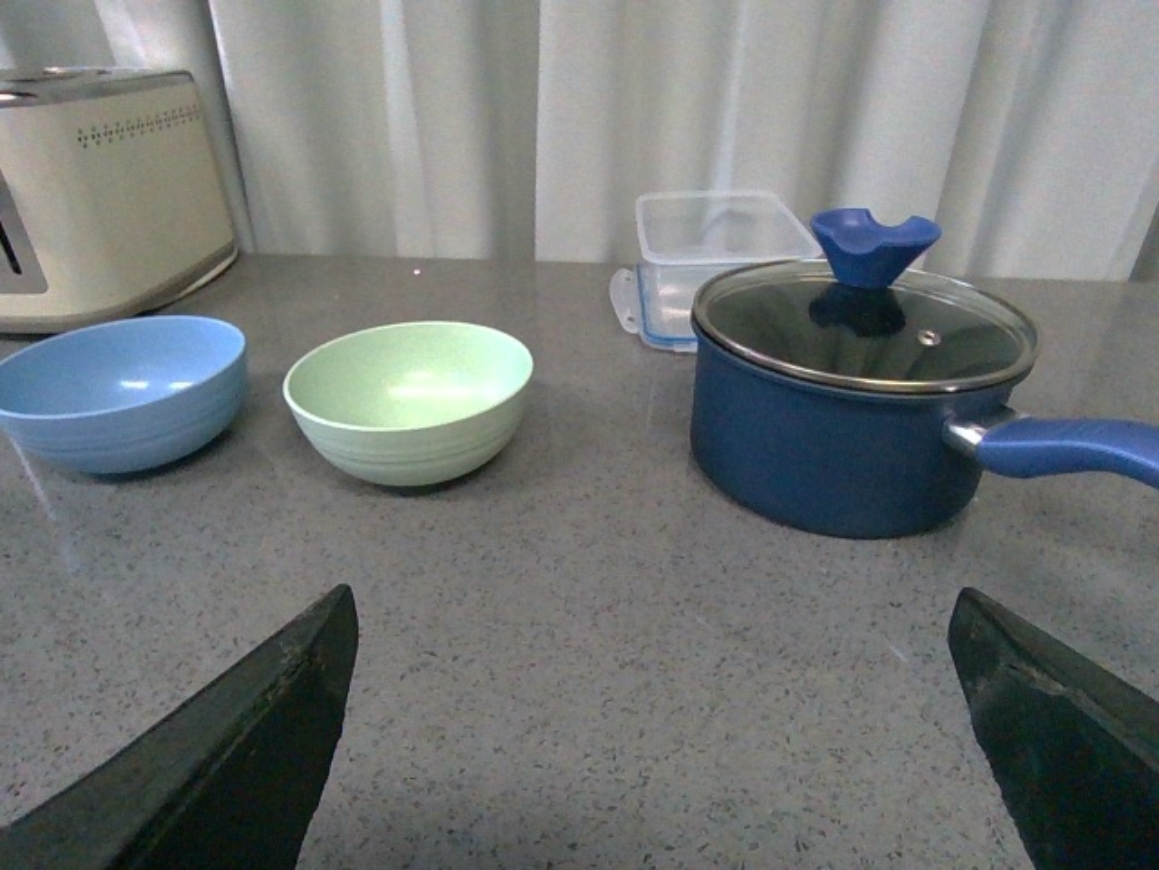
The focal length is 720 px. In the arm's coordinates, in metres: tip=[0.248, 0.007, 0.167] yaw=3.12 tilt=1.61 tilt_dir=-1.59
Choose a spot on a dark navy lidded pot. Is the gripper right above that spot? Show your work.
Dark navy lidded pot: pixel (861, 397)
Where the gripper would land: below the picture
Gap right in the picture: about 0.108 m
Gap up in the picture: about 0.202 m
Picture right, in the arm's axes = (cos(yaw), sin(yaw)) = (cos(3.12), sin(3.12)) = (-1.000, 0.022)
Picture up, in the arm's axes = (-sin(yaw), cos(yaw)) = (-0.022, -1.000)
Move = gap right * picture right + gap up * picture up = 0.108 * (-1.000, 0.022) + 0.202 * (-0.022, -1.000) = (-0.112, -0.200) m
New position = tip + move = (0.248, 0.007) + (-0.112, -0.200) = (0.136, -0.193) m
Distance to move = sqrt((-0.112)^2 + (-0.200)^2) = 0.229 m
Lined up (within 0.02 m)? 0.229 >= 0.02, so no
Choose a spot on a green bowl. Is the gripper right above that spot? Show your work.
Green bowl: pixel (410, 397)
Where the gripper would land: below the picture
Gap right in the picture: about -0.119 m
Gap up in the picture: about 0.329 m
Picture right, in the arm's axes = (cos(yaw), sin(yaw)) = (cos(3.12), sin(3.12)) = (-1.000, 0.022)
Picture up, in the arm's axes = (-sin(yaw), cos(yaw)) = (-0.022, -1.000)
Move = gap right * picture right + gap up * picture up = -0.119 * (-1.000, 0.022) + 0.329 * (-0.022, -1.000) = (0.112, -0.332) m
New position = tip + move = (0.248, 0.007) + (0.112, -0.332) = (0.360, -0.325) m
Distance to move = sqrt(0.112^2 + (-0.332)^2) = 0.350 m
Lined up (within 0.02 m)? 0.350 >= 0.02, so no
